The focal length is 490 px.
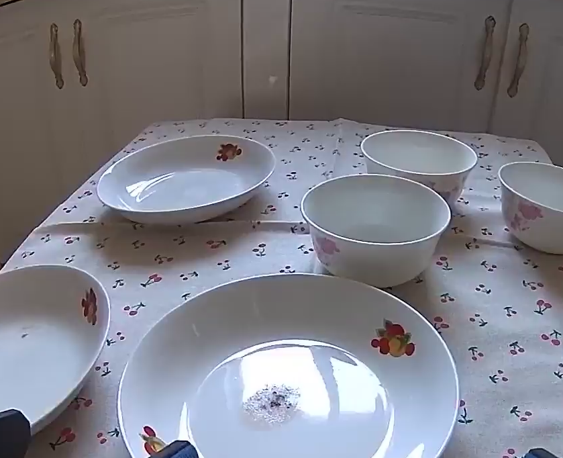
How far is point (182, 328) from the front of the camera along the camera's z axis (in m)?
0.297

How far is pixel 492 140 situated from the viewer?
24.75 inches

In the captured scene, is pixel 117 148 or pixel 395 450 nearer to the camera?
pixel 395 450

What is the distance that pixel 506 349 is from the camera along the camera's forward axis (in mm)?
297

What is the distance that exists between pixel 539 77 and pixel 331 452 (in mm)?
820

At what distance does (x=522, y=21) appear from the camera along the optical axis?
0.758 m

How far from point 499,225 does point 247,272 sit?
0.772 feet

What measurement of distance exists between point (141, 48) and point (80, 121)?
0.703 ft

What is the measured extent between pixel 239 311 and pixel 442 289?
0.500 feet

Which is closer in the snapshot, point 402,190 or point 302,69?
point 402,190

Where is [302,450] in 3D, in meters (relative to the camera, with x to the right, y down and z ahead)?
(0.009, 0.112, 0.237)

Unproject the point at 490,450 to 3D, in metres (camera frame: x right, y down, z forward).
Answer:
(0.111, 0.116, 0.231)

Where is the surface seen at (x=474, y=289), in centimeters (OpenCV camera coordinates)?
(14.5, 4.3, 35.6)

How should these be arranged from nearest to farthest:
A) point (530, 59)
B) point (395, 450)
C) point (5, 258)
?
1. point (395, 450)
2. point (530, 59)
3. point (5, 258)

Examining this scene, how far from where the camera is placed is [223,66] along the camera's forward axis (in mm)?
909

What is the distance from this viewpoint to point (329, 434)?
24.5 centimetres

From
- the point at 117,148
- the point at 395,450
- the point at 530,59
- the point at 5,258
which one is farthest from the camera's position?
the point at 5,258

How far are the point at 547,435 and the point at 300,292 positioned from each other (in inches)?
6.95

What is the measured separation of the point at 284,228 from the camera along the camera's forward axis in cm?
43.6

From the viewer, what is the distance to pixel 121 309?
0.359m

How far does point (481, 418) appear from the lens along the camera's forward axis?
0.824ft

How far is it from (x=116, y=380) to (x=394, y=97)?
2.445 feet

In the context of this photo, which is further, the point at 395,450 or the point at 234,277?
the point at 234,277
